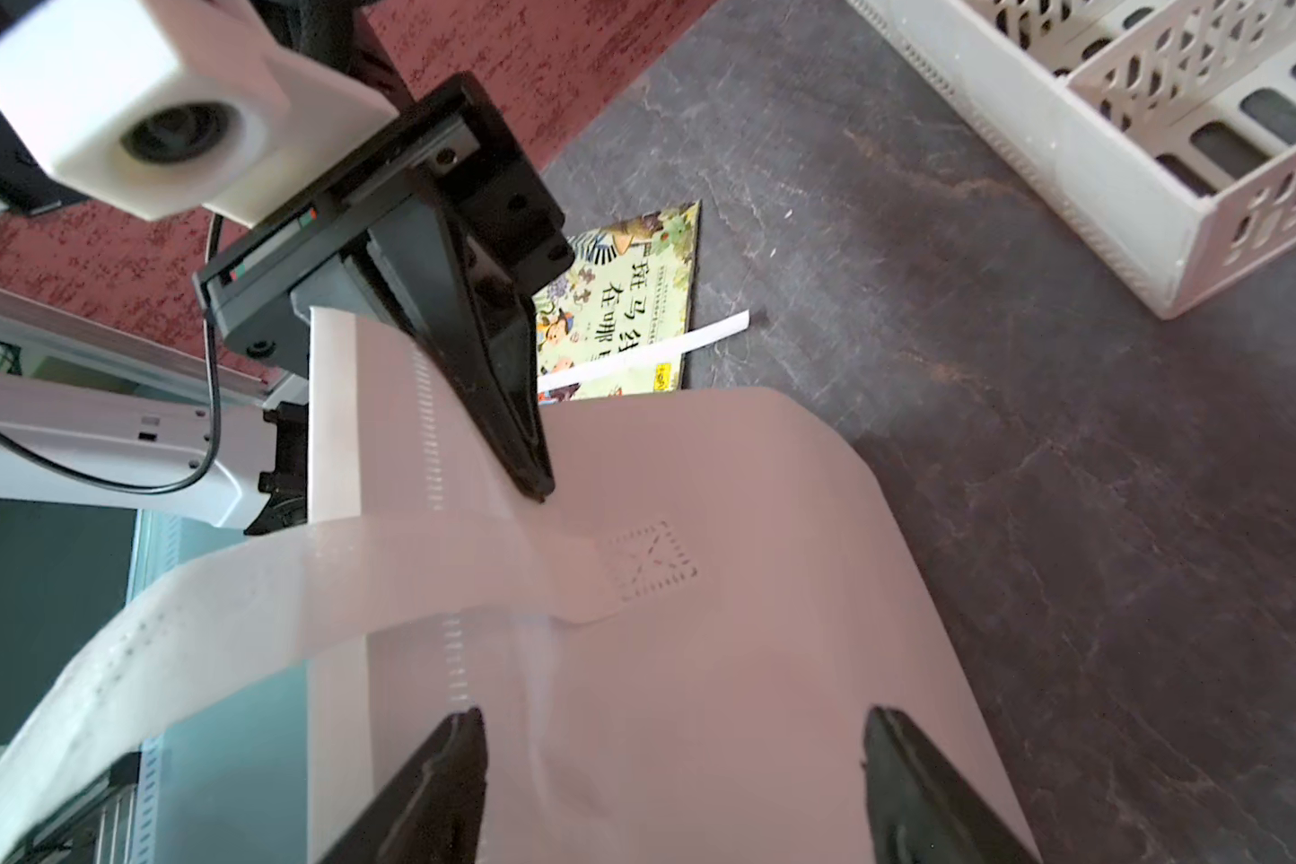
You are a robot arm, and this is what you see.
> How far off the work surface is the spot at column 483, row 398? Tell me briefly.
Its height is 24.4 centimetres.
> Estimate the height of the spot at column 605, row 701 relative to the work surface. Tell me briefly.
It's 22.5 centimetres up.
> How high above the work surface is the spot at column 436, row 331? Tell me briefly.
Its height is 25.5 centimetres.
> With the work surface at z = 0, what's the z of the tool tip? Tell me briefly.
The tips are 25.5 centimetres up.
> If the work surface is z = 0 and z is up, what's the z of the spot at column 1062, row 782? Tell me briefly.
It's 0.0 centimetres up.
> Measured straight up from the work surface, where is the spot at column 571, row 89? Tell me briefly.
It's 0.0 centimetres up.
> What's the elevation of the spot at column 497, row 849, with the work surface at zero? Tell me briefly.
It's 25.6 centimetres up.
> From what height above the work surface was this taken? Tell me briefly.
The camera is at 34.8 centimetres.
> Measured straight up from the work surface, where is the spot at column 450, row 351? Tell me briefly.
It's 25.2 centimetres up.
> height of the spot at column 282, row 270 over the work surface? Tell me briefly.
Its height is 27.9 centimetres.
